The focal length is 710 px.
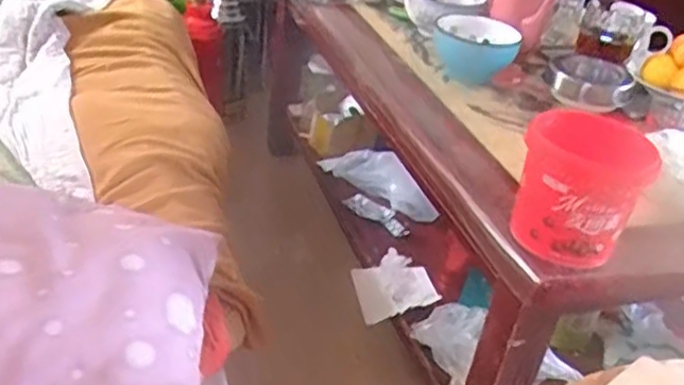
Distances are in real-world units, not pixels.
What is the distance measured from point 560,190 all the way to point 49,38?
94.6cm

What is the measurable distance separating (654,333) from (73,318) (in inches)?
36.62

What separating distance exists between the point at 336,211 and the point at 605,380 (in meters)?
0.913

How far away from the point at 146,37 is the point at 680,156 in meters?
0.900

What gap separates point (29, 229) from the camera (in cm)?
69.6

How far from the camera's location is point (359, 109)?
158.4 centimetres

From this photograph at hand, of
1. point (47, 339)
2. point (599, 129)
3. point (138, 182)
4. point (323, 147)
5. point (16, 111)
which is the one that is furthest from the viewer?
point (323, 147)

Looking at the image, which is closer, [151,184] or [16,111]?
[151,184]

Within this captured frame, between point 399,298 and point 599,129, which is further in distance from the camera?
point 399,298

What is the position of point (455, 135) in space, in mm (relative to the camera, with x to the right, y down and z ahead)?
(162, -82, 1017)

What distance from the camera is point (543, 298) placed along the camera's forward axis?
0.752 meters

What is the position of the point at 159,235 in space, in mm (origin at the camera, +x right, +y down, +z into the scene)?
(-188, 44, 731)

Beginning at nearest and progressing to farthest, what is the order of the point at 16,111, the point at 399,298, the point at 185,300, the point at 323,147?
1. the point at 185,300
2. the point at 16,111
3. the point at 399,298
4. the point at 323,147

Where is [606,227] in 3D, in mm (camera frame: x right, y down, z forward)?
(273, 36, 731)

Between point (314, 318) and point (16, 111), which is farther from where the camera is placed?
point (314, 318)

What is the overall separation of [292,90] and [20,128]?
3.276 feet

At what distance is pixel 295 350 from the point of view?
137.7 centimetres

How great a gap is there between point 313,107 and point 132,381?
1201 mm

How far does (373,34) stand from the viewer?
4.772 ft

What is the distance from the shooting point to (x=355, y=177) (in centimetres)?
151.1

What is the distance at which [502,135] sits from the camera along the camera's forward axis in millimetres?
1010

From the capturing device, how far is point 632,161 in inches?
28.13

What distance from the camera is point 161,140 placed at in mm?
1028
